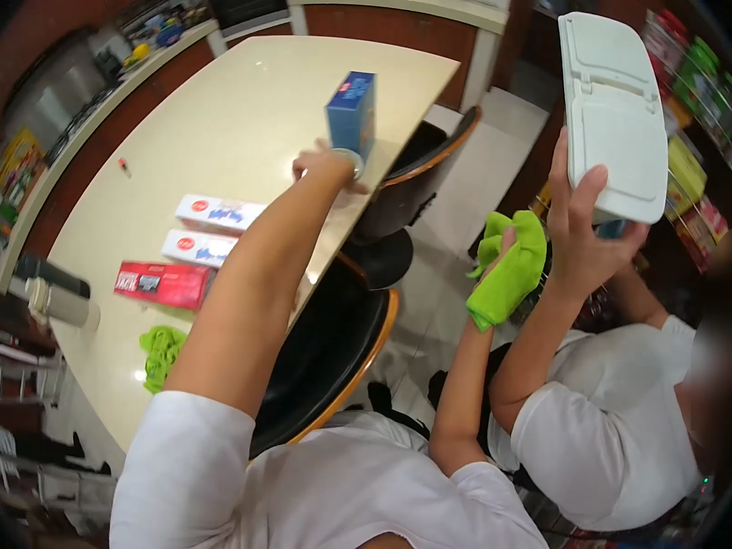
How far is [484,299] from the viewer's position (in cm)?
31.9

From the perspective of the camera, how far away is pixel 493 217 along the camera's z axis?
0.421 metres

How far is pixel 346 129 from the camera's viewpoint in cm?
43.2

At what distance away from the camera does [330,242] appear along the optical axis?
20.05 inches

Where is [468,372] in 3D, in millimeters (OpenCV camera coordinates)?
(138, 132, 342)

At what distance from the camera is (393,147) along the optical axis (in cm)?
60.5

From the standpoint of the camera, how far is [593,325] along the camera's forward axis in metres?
0.738

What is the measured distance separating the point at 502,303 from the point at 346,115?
374 mm

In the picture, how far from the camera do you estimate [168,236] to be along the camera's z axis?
1.013 ft

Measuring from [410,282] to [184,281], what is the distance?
1216 mm

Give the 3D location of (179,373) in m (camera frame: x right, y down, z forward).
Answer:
(-0.118, 0.064, 0.142)

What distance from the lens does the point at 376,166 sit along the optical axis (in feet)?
1.885

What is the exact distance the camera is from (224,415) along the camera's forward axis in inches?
5.17

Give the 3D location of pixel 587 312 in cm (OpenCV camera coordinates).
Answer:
(75.5, 13.1, 72.7)
